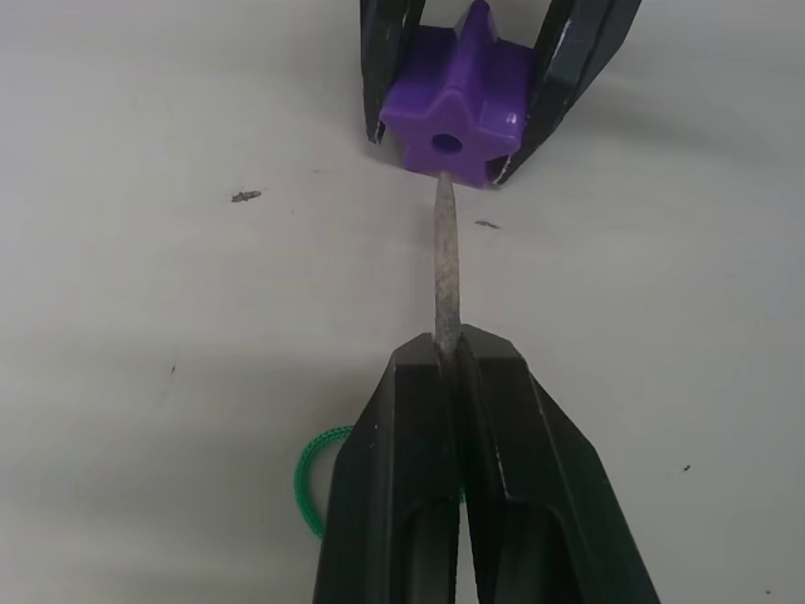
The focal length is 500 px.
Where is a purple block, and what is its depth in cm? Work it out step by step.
Pixel: (454, 103)
Edge pixels: (399, 73), (524, 104)
Size in pixels = √((524 − 399)² + (104 − 73)²) = 129 px
Real size ≈ 2.9 cm
Depth = focal length × real size ÷ size in pixels = 500 × 2.9 ÷ 129 = 11.2 cm
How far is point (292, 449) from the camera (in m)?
0.106
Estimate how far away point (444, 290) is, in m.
0.097
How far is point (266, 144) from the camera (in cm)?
13.3
